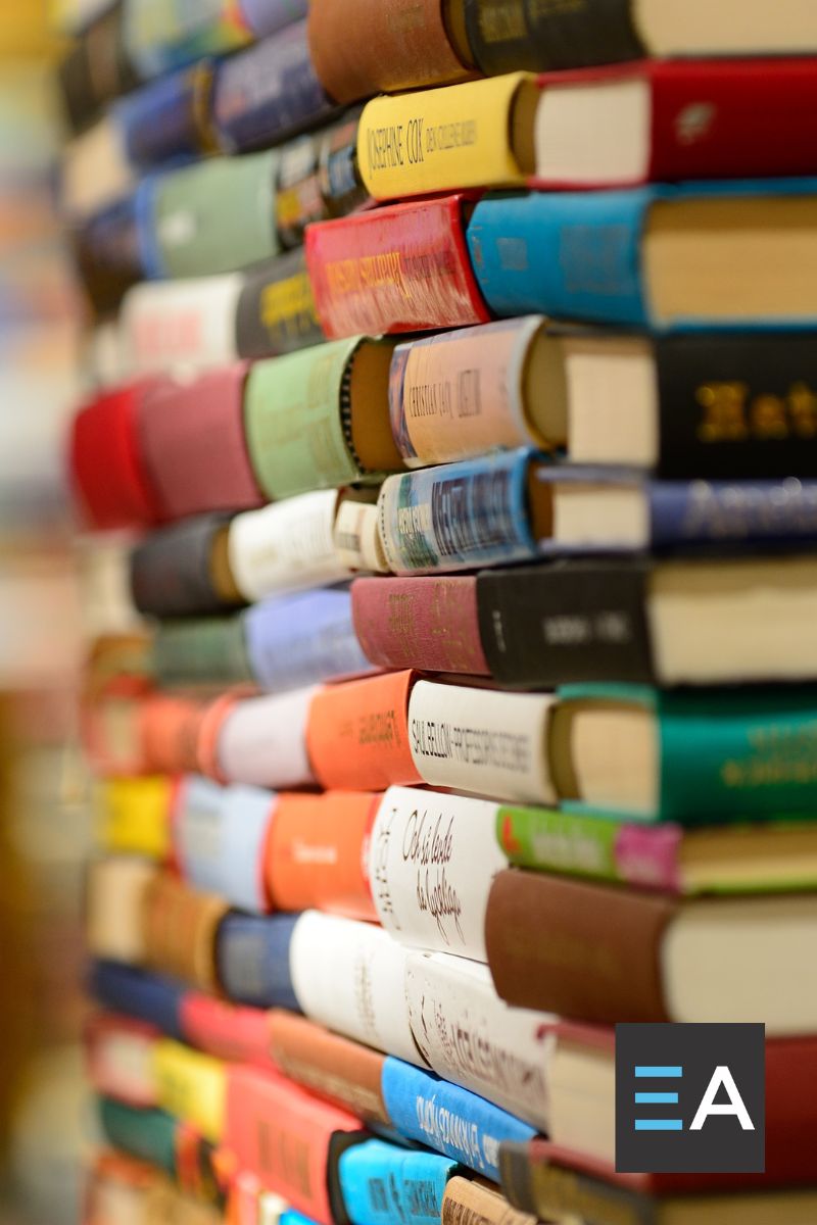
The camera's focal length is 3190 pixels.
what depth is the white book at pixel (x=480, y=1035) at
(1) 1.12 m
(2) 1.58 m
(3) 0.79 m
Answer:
1
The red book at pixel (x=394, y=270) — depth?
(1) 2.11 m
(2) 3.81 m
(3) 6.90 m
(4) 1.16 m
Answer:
4
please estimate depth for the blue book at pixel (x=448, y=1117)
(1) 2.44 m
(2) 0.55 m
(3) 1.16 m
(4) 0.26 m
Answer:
3
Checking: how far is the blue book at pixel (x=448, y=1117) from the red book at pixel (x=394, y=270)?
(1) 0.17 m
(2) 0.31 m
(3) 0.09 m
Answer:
2
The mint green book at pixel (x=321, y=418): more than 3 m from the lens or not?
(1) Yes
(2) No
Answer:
2
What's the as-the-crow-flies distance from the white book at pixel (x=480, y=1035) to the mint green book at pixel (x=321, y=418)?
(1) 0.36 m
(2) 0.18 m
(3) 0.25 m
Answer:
3
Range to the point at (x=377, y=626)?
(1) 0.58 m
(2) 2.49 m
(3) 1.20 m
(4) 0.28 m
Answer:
3
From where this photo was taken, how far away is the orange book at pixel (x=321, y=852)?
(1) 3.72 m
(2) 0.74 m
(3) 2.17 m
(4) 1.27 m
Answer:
4
